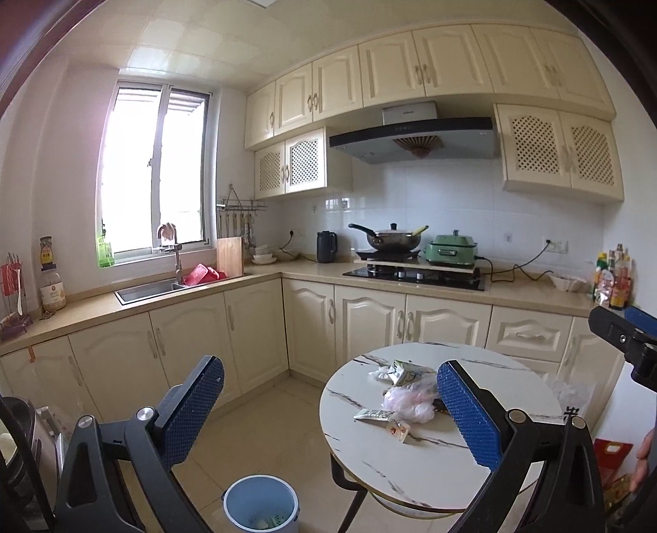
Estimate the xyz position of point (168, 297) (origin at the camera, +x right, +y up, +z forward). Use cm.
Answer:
(-74.1, -4.4, 102.8)

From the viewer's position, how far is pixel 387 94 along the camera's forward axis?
113.5 centimetres

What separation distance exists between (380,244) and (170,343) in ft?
3.934

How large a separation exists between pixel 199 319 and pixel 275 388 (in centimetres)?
73.9

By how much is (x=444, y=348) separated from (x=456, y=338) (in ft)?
1.722

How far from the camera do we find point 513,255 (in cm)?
131.9

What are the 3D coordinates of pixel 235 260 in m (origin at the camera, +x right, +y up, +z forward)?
(-0.605, 0.173, 1.568)

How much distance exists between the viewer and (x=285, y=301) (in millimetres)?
1676

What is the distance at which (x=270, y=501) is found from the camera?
702mm

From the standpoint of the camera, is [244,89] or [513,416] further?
[244,89]

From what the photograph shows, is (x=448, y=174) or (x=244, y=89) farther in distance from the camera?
(x=244, y=89)

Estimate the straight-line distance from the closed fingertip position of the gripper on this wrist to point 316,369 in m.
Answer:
1.621

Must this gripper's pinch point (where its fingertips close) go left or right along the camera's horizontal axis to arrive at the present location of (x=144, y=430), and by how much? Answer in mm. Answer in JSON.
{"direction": "left", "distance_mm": 58}

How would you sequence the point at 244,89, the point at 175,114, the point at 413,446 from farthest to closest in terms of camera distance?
the point at 244,89
the point at 175,114
the point at 413,446

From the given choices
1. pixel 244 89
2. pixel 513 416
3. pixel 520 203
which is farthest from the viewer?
pixel 244 89

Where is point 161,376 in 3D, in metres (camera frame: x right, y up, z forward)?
(-0.815, -0.425, 1.008)

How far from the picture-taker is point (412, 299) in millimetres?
1192

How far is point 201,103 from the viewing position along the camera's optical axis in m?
1.576

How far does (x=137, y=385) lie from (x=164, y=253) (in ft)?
3.066

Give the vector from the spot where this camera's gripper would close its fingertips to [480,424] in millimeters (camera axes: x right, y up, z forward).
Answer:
(53, -13, -60)

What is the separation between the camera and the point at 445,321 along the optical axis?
3.660 feet

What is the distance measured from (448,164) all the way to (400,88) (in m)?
0.602

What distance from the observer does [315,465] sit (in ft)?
3.216

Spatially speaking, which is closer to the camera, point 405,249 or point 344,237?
point 405,249

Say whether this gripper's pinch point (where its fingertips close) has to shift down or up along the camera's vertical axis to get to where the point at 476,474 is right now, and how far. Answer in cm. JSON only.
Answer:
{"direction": "down", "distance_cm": 21.7}

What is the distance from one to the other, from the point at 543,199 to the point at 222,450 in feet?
7.598

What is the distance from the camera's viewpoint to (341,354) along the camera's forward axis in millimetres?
1518
